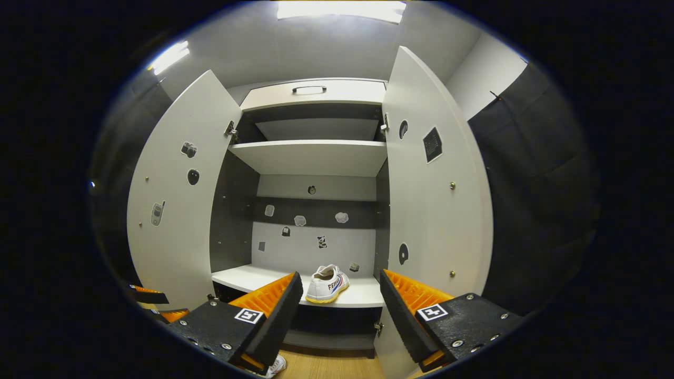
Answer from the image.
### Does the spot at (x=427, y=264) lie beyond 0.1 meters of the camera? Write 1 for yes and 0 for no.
1

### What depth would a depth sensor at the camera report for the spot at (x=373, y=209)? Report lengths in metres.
0.640

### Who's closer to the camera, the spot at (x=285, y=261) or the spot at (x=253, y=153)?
spot at (x=253, y=153)

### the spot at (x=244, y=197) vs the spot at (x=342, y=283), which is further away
spot at (x=244, y=197)

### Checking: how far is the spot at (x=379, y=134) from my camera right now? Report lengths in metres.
0.533

